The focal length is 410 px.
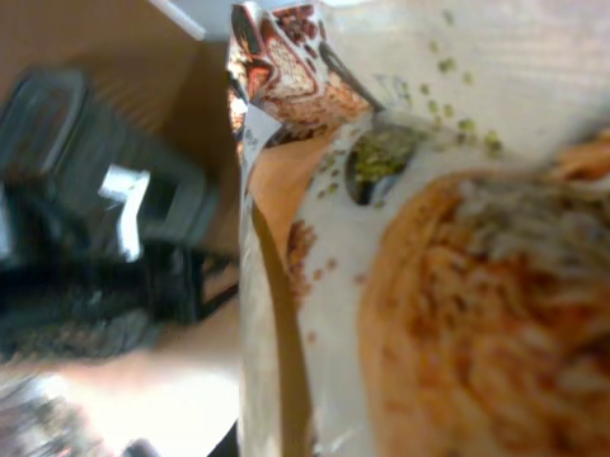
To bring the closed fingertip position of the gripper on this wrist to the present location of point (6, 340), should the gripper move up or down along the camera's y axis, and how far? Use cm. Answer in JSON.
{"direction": "down", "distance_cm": 4.4}

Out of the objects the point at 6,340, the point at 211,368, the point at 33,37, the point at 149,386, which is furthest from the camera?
the point at 33,37

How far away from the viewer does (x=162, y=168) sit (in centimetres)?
64.2

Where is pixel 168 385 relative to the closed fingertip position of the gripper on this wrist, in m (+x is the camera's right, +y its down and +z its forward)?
(-0.224, 0.219, 0.580)

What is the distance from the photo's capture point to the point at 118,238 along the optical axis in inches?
23.63

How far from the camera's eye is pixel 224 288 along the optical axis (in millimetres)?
363

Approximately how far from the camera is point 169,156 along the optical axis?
2.152 feet

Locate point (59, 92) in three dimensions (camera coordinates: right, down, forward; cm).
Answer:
(-40.1, -22.3, 68.4)

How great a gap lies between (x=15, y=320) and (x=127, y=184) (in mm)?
344

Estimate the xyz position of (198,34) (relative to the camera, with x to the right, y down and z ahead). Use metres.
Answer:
(-0.222, -0.407, 0.870)

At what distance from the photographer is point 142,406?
2.277 feet

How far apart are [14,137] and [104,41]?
272 millimetres

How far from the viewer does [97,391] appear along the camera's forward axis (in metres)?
0.782

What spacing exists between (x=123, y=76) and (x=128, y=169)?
0.983ft

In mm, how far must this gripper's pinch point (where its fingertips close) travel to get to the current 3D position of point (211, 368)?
581

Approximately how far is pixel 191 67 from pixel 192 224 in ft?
1.132

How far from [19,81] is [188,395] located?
569 mm

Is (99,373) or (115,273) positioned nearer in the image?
(115,273)

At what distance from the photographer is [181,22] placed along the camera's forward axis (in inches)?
33.75

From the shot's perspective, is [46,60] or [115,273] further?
[46,60]

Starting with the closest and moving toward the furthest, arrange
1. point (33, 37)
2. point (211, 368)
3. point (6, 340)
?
1. point (6, 340)
2. point (211, 368)
3. point (33, 37)

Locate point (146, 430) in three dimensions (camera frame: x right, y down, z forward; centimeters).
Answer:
(-25.4, 32.7, 67.3)

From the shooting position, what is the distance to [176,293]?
1.084 feet

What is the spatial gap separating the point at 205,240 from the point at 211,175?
125 millimetres

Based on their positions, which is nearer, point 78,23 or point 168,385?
point 168,385

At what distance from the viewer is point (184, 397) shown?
2.116 ft
